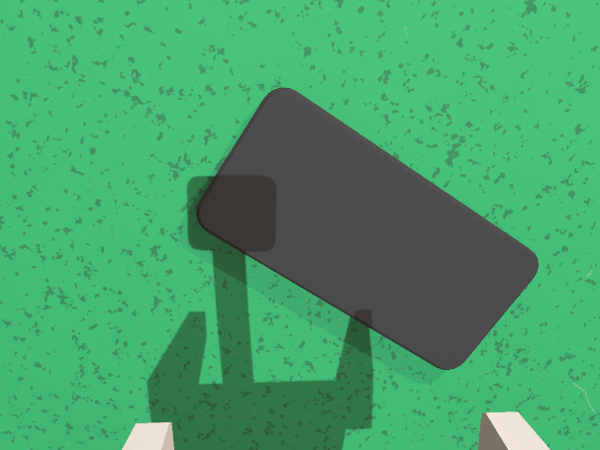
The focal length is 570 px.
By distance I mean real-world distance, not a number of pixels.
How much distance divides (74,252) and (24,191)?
0.116ft

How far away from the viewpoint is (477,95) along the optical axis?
0.254 metres

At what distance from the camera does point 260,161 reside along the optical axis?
0.819 ft

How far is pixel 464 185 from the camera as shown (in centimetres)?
26.7

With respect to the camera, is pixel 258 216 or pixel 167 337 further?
pixel 167 337

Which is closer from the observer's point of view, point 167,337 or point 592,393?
point 167,337

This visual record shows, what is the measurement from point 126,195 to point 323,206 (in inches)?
3.55

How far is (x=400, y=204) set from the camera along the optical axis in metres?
0.259

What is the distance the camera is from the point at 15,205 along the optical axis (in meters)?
0.258

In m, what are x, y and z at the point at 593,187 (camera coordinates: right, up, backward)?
(0.140, 0.018, -0.270)

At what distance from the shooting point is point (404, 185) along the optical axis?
256 mm

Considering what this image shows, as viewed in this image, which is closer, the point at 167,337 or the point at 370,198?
the point at 370,198

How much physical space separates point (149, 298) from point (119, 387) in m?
0.053

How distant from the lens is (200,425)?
0.298 metres

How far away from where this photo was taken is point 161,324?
27.9 cm

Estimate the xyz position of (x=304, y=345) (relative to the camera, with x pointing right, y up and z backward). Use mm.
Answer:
(2, -61, -287)

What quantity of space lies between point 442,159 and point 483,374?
0.389 feet
